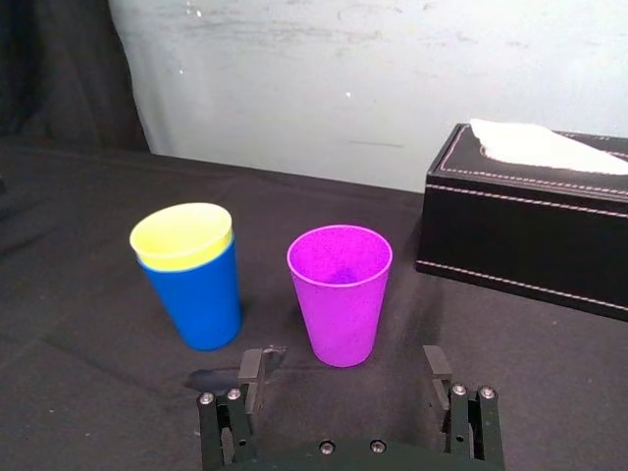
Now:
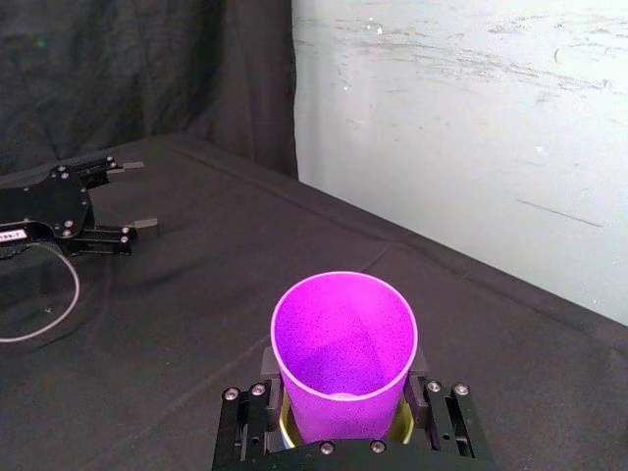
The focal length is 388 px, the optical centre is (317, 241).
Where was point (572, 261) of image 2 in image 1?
[394, 181]
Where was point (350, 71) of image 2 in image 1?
[181, 55]
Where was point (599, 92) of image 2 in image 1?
[374, 41]
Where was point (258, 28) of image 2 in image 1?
[76, 20]
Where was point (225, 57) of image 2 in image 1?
[46, 52]
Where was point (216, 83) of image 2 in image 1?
[43, 81]
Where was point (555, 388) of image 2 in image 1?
hidden
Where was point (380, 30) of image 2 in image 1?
[199, 13]
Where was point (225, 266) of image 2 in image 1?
[86, 224]
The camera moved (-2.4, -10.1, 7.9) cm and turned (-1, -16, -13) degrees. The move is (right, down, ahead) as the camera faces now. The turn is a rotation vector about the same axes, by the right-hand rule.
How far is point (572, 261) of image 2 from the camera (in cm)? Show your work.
Same point in image 1: (394, 181)
Lens distortion: small
Corrected for the turn = (394, 181) rotated by (1, 16, 13) degrees = (530, 201)
Disparity in y = 201 − 261 = -60 px
Pixels from centre = 201 − 241 = -40 px
Depth = (focal length × move down − pixels from centre × move ahead) / disparity = (388 × (-10.1) − (-40) × 7.9) / (-60) = (-3918.8 − (-316)) / (-60) = -3602.8 / (-60) = 60.0 cm
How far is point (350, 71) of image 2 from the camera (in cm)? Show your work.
Same point in image 1: (181, 55)
Lens distortion: small
Corrected for the turn = (181, 55) rotated by (1, 16, 13) degrees = (337, 41)
Disparity in y = 41 − 71 = -30 px
Pixels from centre = 41 − 241 = -200 px
Depth = (focal length × move down − pixels from centre × move ahead) / disparity = (388 × (-10.1) − (-200) × 7.9) / (-30) = (-3918.8 − (-1580)) / (-30) = -2338.8 / (-30) = 78.0 cm
